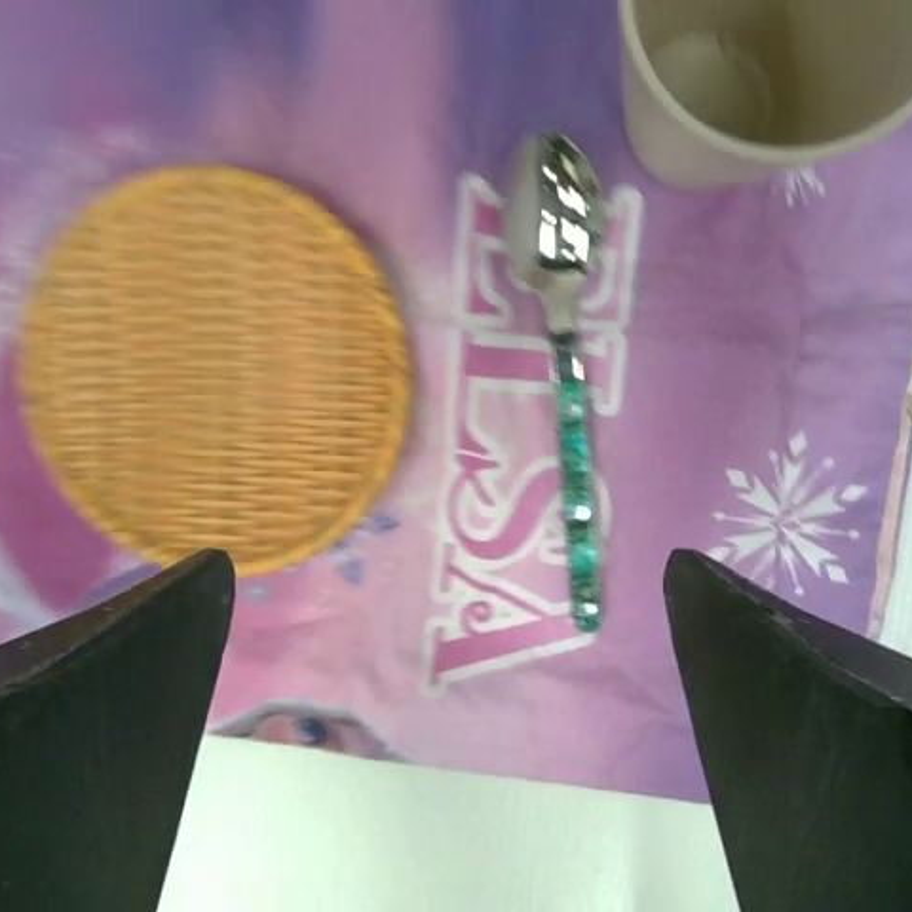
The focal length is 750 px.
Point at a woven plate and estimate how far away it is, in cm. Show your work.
Pixel: (213, 365)
Opposite edges: (24, 342), (408, 393)
Span in the image = sqrt((408 - 24)**2 + (393 - 342)**2) = 387 px
Real span ~ 17.5 cm
Distance = focal length * real span / span in the image = 750 * 17.5 / 387 = 33.9 cm
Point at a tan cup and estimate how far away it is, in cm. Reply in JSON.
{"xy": [745, 90], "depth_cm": 29.7}
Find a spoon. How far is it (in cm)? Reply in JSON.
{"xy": [555, 209], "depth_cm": 29.3}
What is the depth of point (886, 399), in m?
0.311
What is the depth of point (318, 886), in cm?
38.7
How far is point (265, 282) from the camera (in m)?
0.322
